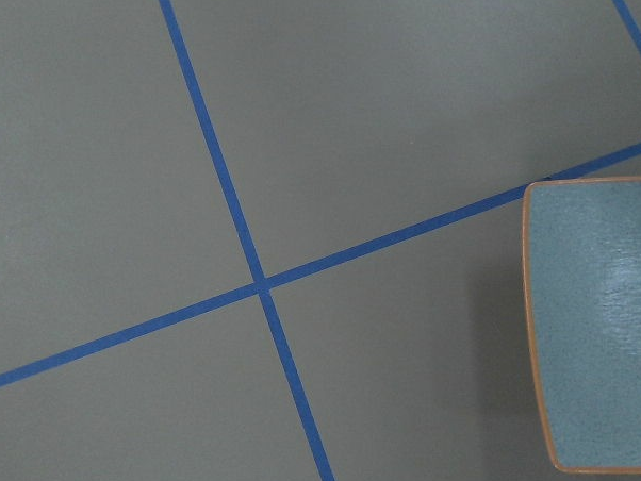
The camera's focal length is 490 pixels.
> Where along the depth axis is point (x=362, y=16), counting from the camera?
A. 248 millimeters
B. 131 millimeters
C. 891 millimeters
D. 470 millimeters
D.
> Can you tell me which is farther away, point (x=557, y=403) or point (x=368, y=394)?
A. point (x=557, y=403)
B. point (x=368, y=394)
B.
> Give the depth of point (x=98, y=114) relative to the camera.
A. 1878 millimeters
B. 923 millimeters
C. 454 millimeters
C.
